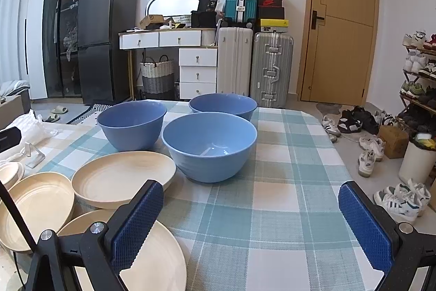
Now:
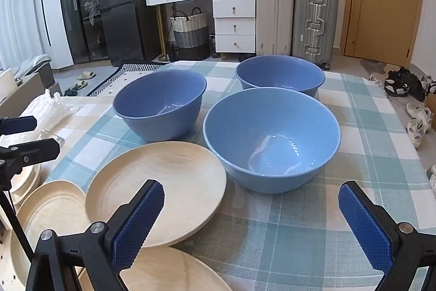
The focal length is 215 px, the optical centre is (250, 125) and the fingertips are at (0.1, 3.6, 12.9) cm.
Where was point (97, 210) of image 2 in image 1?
[79, 191]
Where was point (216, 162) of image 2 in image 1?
[171, 163]
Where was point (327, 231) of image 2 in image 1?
[253, 210]
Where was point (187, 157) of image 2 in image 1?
[150, 161]
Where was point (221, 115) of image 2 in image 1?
[176, 128]
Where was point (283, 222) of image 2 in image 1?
[218, 203]
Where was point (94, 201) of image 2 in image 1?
[77, 189]
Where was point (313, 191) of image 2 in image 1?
[243, 185]
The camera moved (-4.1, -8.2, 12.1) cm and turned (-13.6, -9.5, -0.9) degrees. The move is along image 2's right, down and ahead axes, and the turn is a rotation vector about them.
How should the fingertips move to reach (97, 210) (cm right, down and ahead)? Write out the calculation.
Same point in image 1: (79, 191)
Lens distortion: large, but it has little effect on this depth
With the camera's turn undone = (79, 191) rotated by (13.6, 9.5, 0.9) degrees = (135, 132)
Shift in y = 132 - 210 = -78 px
Pixels from centre = 132 - 125 = 7 px
Depth = (focal length × move down - pixels from centre × move ahead) / shift = (215 × (-8.2) - 7 × 12.1) / (-78) = (-1763 - 84.7) / (-78) = -1847.7 / (-78) = 23.7 cm
Right of the camera ≈ -22.6 cm
Down from the camera ≈ 12.5 cm
From the fingertips = (right, down, depth) - fingertips = (-22.6, 12.5, 23.7) - (0.1, 3.6, 12.9) = (-22.7, 8.9, 10.8) cm
Between the fingers? no
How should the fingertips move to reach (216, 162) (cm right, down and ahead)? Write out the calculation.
Same point in image 1: (171, 163)
Lens distortion: small
With the camera's turn undone = (171, 163) rotated by (13.6, 9.5, 0.9) degrees = (210, 110)
Shift in y = 110 - 162 = -52 px
Pixels from centre = 110 - 125 = -15 px
Depth = (focal length × move down - pixels from centre × move ahead) / shift = (215 × (-8.2) - (-15) × 12.1) / (-52) = (-1763 - (-181.5)) / (-52) = -1581.5 / (-52) = 30.4 cm
Right of the camera ≈ -5.0 cm
Down from the camera ≈ 5.3 cm
From the fingertips = (right, down, depth) - fingertips = (-5.0, 5.3, 30.4) - (0.1, 3.6, 12.9) = (-5.1, 1.7, 17.5) cm
Between the fingers? no
